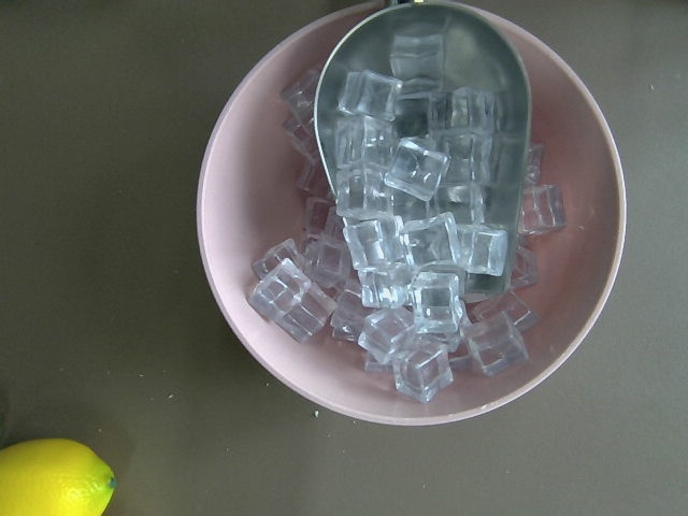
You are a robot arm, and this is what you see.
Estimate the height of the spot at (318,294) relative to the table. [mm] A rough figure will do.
58 mm
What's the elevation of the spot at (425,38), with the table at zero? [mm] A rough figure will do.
94 mm
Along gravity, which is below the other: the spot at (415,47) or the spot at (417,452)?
the spot at (417,452)
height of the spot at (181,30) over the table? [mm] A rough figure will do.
0 mm
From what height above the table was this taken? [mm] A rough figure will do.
329 mm
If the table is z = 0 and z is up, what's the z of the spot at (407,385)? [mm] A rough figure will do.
75 mm
